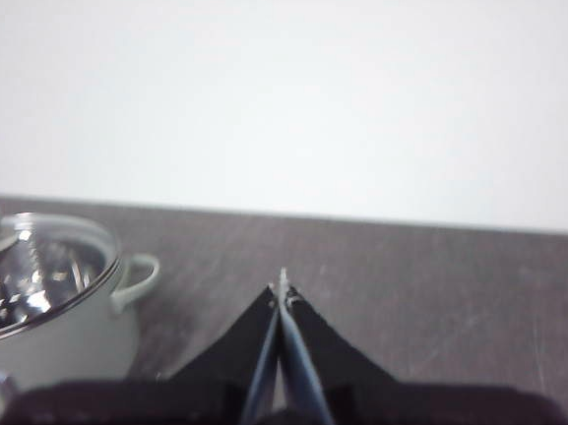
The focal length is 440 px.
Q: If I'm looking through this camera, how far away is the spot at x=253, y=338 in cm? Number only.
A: 9.4
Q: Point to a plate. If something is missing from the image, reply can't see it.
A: can't see it
